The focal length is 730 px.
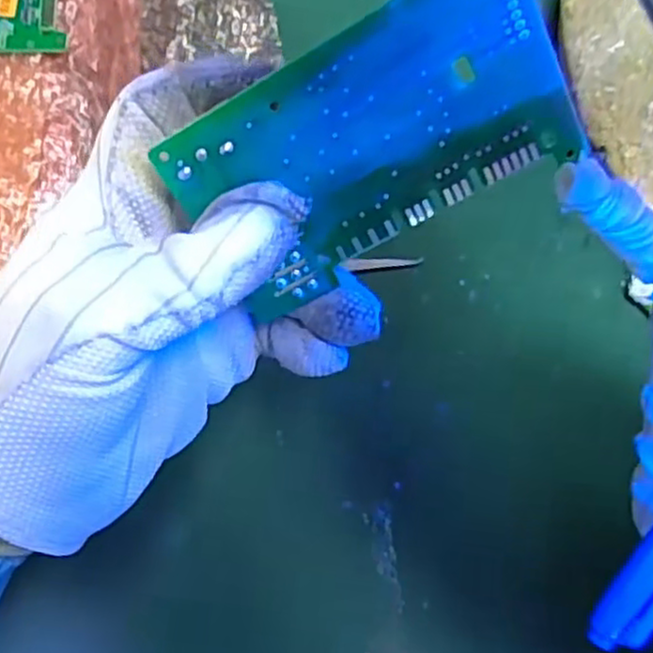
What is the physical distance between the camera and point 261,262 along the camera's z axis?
184 millimetres

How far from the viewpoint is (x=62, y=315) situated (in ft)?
0.568

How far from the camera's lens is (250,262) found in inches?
7.19

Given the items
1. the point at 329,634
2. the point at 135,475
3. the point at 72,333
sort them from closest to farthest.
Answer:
the point at 72,333, the point at 135,475, the point at 329,634

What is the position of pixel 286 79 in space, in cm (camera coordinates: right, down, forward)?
(-1.0, -6.1, 18.0)

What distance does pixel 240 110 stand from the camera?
0.182 m

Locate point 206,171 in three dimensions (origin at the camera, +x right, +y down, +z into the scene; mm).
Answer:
(-32, -41, 189)

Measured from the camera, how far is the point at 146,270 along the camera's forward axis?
0.588 ft

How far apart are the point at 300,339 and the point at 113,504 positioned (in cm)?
7.5

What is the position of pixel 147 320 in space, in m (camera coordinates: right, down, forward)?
(-0.045, -0.001, 0.176)

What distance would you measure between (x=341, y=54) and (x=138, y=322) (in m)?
0.082

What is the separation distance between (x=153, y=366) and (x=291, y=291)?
0.146 feet

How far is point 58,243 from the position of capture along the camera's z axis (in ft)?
0.615

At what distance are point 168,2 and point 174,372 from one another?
20.4 cm

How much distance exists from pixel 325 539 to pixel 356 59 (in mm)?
202

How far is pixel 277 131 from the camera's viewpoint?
0.186 m

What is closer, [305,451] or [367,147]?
[367,147]

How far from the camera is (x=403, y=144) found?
0.621 ft

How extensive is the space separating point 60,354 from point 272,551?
166mm

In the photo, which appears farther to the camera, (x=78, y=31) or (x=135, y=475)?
(x=78, y=31)

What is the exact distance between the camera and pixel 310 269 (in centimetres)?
20.5

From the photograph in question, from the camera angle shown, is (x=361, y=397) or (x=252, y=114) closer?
(x=252, y=114)

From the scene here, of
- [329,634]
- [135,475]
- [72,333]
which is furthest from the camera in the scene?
[329,634]
